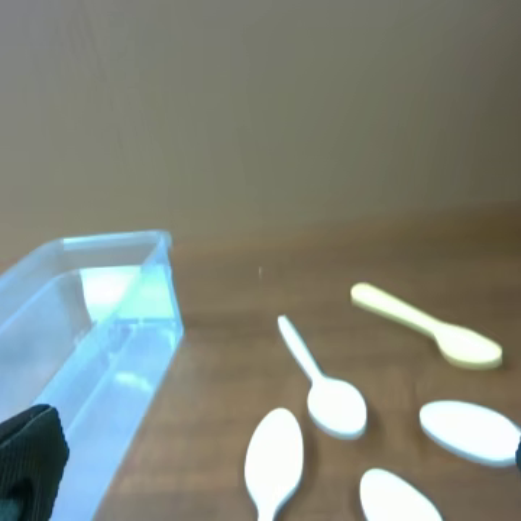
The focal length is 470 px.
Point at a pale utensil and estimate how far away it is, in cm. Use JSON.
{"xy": [471, 349], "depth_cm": 36.4}
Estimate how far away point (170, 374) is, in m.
0.40
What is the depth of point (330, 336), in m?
0.41
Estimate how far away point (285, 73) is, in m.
0.54
